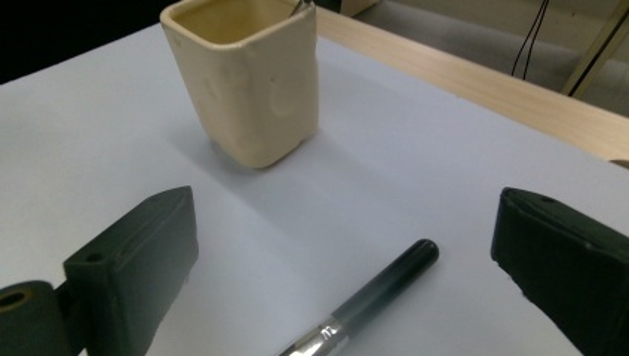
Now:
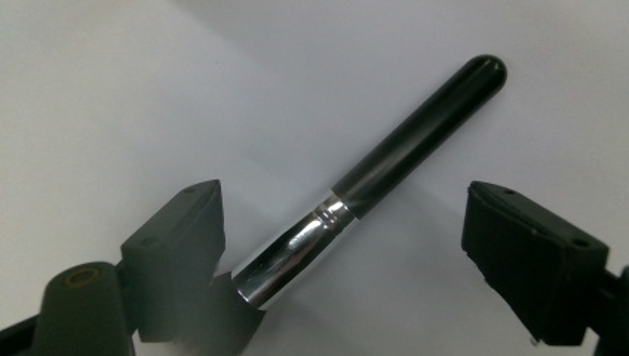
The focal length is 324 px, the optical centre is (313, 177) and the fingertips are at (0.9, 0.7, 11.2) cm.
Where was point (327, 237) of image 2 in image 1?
[324, 350]
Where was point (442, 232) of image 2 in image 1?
out of view
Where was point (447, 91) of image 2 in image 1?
[403, 257]
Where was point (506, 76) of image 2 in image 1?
[439, 252]
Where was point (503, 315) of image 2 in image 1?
out of view
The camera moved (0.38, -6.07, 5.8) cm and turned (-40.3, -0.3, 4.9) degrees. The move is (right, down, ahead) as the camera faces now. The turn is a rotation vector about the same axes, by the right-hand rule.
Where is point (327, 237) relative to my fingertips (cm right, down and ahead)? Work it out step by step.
Same point in image 1: (324, 350)
Lens distortion: small
Corrected for the turn = (324, 350) rotated by (40.3, 0.3, -4.9) degrees = (328, 106)
Shift in y = 106 - 237 = -131 px
Pixels from centre = 106 - 177 = -71 px
Depth = (focal length · move down - pixels from centre · move ahead) / shift = (324 · (-6.07) - (-71) · 5.8) / (-131) = (-1966.68 - (-411.8)) / (-131) = -1554.88 / (-131) = 11.9 cm
Right of the camera = (x - centre x) · depth / focal length = (327 - 313) · 11.9 / 324 = 0.5 cm
Down from the camera = (y - centre y) · depth / focal length = (237 - 177) · 11.9 / 324 = 2.2 cm
Offset = (right, down, depth) - fingertips = (0.5, 2.2, 11.9) - (0.9, 0.7, 11.2) = (-0.4, 1.5, 0.7) cm
Between the fingers? maybe
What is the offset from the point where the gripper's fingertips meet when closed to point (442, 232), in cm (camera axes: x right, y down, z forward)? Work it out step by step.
Same point in image 1: out of view, so can't triangulate
Depth by eye ≈ 13.1 cm
Right of the camera = (x - centre x) · depth / focal length = (442 - 313) · 13.1 / 324 = 5.2 cm
Down from the camera = (y - centre y) · depth / focal length = (232 - 177) · 13.1 / 324 = 2.2 cm
Offset = (right, down, depth) - fingertips = (5.2, 2.2, 13.1) - (0.9, 0.7, 11.2) = (4.3, 1.5, 1.9) cm
Between the fingers? no
